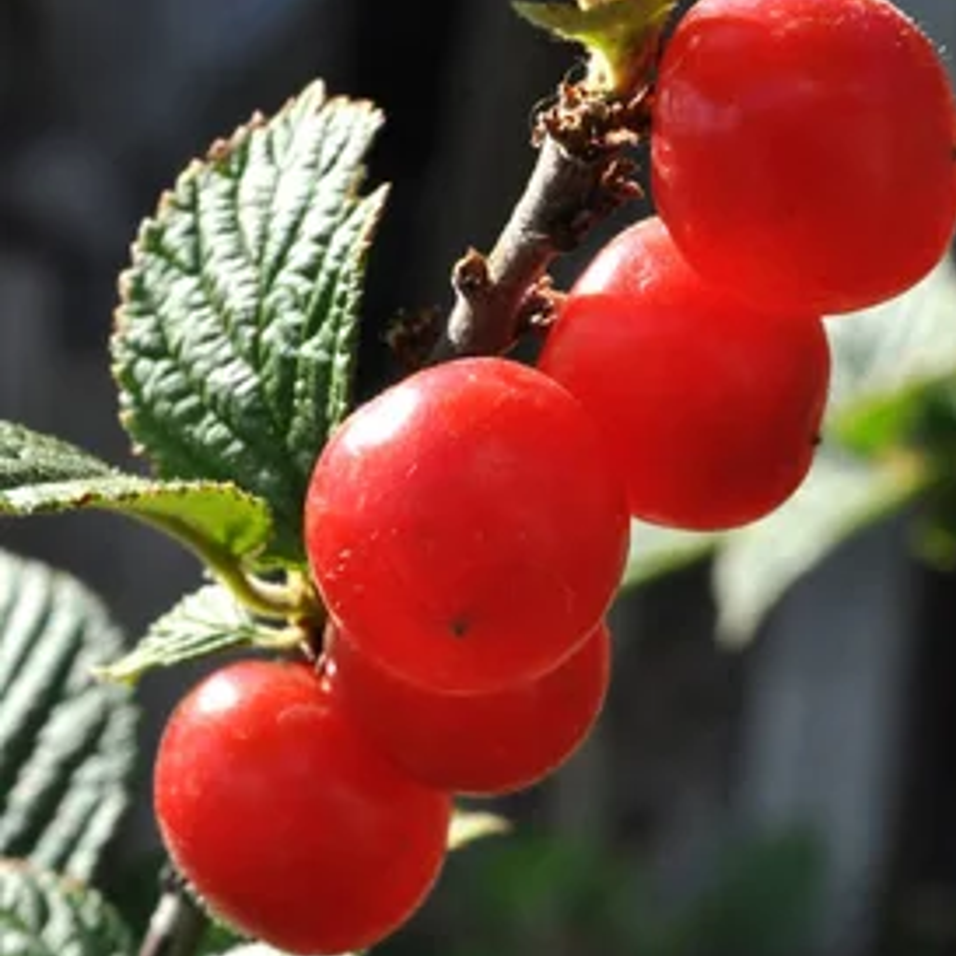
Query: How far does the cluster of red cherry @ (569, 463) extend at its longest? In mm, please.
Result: 43 millimetres
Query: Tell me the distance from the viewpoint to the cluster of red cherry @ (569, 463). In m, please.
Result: 0.153 metres
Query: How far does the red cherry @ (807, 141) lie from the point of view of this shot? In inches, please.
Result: 5.9 inches
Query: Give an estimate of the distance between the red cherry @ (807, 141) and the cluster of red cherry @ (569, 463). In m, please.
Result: 0.015 metres
